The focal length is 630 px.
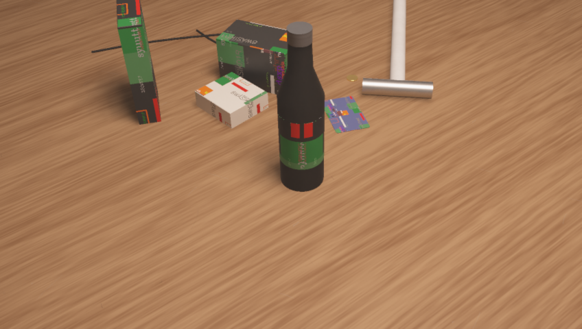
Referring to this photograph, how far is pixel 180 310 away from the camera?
71.4 centimetres

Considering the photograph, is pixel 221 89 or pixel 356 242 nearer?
pixel 356 242

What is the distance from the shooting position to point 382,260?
0.762 meters

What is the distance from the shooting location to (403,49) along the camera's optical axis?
1.086m

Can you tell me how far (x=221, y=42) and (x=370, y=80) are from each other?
24.6cm

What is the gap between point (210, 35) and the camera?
1.178 m

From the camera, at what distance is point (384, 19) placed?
121.4cm

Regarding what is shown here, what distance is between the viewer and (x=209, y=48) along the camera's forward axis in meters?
1.148

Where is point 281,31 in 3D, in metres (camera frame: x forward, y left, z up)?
(1.024, 0.015, 0.214)

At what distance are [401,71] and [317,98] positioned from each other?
0.309 metres

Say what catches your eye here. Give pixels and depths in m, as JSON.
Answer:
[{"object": "box", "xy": [231, 99], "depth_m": 0.972}, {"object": "bottle", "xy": [300, 114], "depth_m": 0.772}]

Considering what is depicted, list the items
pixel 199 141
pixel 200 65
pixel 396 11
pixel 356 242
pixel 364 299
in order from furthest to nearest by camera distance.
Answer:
pixel 396 11 > pixel 200 65 > pixel 199 141 > pixel 356 242 > pixel 364 299

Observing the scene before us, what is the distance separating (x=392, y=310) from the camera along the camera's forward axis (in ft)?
2.321

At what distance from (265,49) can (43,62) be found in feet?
1.392

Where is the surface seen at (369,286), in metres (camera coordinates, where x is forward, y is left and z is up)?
(0.733, -0.091, -0.141)

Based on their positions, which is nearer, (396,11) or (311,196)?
(311,196)

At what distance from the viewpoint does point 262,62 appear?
1.002m

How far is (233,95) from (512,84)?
456 millimetres
